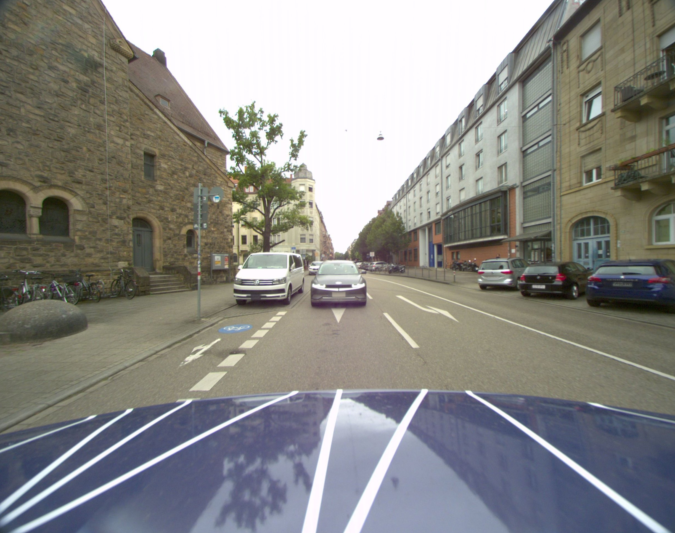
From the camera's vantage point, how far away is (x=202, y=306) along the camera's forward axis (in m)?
9.24

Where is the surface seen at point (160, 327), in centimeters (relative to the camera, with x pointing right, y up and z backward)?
(-450, -156, -645)

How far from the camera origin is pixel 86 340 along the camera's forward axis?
5.47 meters

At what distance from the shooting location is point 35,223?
8.76 meters

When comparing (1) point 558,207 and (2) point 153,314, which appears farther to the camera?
(1) point 558,207

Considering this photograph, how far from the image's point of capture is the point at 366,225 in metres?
73.1

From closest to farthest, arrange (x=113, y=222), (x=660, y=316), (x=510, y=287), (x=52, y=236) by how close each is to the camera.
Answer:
(x=660, y=316) → (x=52, y=236) → (x=113, y=222) → (x=510, y=287)

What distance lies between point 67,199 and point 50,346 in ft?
24.0

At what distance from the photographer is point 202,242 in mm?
15468

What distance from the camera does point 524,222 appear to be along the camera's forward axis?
19.6 metres

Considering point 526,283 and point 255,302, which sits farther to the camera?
point 526,283

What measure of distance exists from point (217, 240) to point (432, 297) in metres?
13.5

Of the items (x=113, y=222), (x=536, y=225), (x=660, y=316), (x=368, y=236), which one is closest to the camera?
(x=660, y=316)

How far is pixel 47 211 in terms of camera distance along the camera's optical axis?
30.2 ft

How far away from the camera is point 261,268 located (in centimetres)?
1041

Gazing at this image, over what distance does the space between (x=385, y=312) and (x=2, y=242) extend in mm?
12379

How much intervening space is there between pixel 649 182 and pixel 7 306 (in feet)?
74.6

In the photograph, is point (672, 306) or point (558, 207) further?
point (558, 207)

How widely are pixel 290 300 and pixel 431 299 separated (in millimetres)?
6047

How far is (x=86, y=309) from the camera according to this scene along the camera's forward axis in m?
8.43

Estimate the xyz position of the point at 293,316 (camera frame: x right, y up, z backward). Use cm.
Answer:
(-132, -153, -767)

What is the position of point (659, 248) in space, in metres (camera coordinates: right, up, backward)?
(13.93, 0.77, -10.71)

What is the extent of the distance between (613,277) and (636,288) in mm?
540
